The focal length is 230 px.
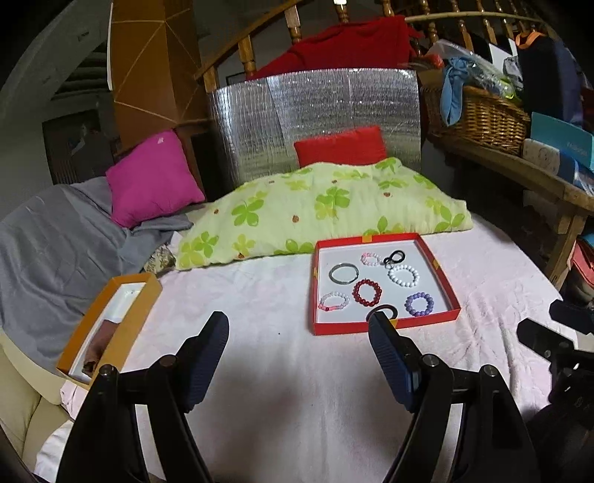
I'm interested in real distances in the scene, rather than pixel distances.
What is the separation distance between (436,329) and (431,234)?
1.110ft

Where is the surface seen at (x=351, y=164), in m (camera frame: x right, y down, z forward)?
(0.243, -0.405, 0.949)

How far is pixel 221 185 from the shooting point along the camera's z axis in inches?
44.24

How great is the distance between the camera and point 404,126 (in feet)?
2.876

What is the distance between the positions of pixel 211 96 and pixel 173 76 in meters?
0.242

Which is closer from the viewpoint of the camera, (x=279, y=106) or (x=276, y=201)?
(x=276, y=201)

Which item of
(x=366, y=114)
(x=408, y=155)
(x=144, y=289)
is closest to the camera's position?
(x=144, y=289)

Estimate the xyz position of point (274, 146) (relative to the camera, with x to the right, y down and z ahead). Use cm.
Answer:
(-11.1, -53.1, 102.0)

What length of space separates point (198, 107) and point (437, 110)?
1.087 metres

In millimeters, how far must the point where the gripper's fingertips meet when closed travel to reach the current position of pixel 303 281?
370

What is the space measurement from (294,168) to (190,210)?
0.543 m

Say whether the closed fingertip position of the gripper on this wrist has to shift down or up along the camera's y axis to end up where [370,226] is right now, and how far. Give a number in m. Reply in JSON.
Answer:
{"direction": "up", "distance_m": 0.107}

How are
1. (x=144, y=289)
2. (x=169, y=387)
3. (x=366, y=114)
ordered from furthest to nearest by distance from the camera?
(x=366, y=114)
(x=144, y=289)
(x=169, y=387)

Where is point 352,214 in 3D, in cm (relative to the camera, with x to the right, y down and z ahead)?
(14.1, -10.4, 56.6)

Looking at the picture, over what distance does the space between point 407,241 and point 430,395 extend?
0.550 metres

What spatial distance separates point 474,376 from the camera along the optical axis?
6.1cm

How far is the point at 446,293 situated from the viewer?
0.376 metres

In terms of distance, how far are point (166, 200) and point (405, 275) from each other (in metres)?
0.812

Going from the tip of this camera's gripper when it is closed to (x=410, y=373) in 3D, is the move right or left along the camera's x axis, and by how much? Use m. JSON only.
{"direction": "right", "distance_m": 0.042}

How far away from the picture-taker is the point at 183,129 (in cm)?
79.3

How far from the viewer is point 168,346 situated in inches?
15.26

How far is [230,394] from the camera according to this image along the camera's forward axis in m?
0.298

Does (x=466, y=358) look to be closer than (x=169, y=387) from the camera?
No

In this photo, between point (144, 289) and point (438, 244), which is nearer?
point (144, 289)

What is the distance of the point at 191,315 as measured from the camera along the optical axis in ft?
1.500

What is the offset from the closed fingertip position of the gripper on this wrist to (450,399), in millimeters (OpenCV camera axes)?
(51, 13, -80)

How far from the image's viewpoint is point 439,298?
0.377 metres
